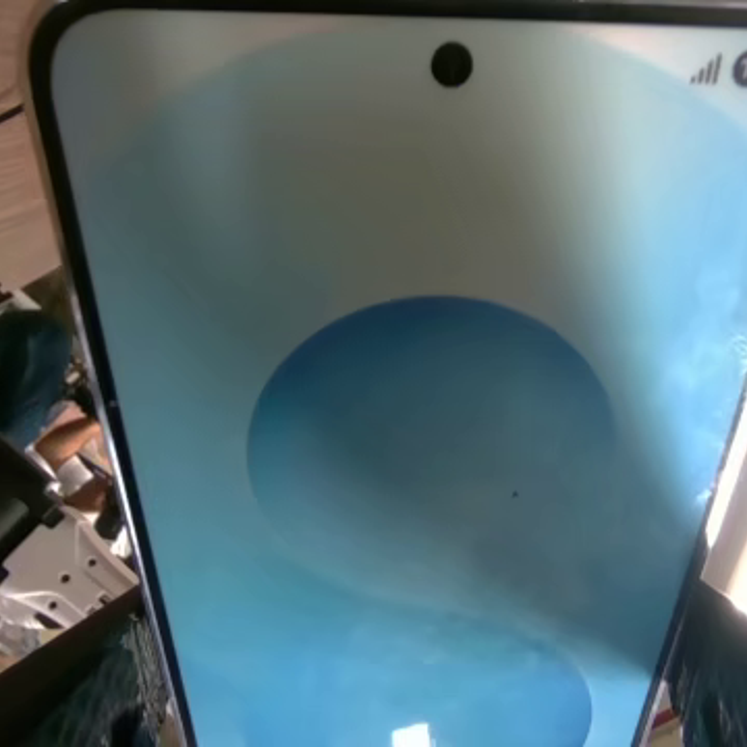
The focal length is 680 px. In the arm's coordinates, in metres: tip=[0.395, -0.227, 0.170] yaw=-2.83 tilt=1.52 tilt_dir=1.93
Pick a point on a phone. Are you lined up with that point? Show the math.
Phone: at (438, 214)
Where the gripper would land if lowered vertically: (417, 614)
Offset right in the picture ≈ 0.041 m
Offset up in the picture ≈ 0.010 m
Picture right, in the arm's axes = (cos(yaw), sin(yaw)) = (cos(-2.83), sin(-2.83)) = (-0.952, -0.307)
Picture up, in the arm's axes = (-sin(yaw), cos(yaw)) = (0.307, -0.952)
Move = offset right * picture right + offset up * picture up = 0.041 * (-0.952, -0.307) + 0.010 * (0.307, -0.952) = (-0.036, -0.022) m
Target = tip + move = (0.395, -0.227) + (-0.036, -0.022) = (0.359, -0.249) m
Distance to move = sqrt((-0.036)^2 + (-0.022)^2) = 0.042 m
Lined up (within 0.02 m)? 0.042 >= 0.02, so no
